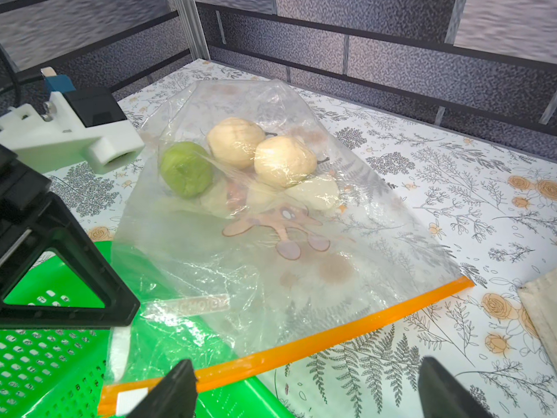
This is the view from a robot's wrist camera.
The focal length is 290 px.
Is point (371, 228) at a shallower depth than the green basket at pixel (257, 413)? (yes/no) no
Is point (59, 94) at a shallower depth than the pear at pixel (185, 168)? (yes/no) yes
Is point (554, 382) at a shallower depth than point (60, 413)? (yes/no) yes
